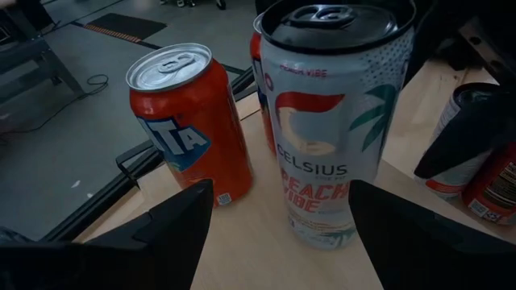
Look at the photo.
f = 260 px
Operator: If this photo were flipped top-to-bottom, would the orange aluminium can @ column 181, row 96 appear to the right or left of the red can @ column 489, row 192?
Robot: left
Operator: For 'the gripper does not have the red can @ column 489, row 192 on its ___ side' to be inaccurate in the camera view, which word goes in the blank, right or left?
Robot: right
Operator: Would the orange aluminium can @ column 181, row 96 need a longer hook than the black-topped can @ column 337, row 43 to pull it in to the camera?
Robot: yes
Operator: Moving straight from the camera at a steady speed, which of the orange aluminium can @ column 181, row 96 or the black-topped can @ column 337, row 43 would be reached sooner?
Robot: the black-topped can
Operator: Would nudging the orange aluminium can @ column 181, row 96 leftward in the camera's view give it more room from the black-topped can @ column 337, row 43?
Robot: yes
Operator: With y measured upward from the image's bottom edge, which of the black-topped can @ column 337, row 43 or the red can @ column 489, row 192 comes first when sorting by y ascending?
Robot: the red can
